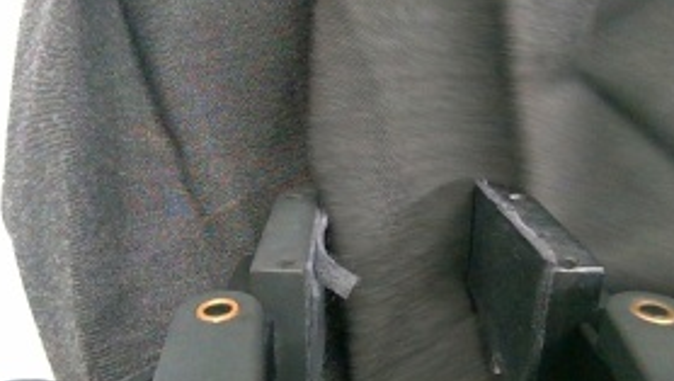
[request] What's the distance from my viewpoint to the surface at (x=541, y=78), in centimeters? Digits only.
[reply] 14
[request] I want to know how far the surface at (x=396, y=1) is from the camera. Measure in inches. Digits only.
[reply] 5
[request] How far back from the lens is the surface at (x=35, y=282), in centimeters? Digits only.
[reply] 10
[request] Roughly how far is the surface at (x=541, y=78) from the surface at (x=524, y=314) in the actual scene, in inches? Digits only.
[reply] 3
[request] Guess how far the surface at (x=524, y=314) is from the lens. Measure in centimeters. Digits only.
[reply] 8
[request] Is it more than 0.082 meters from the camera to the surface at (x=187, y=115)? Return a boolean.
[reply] true
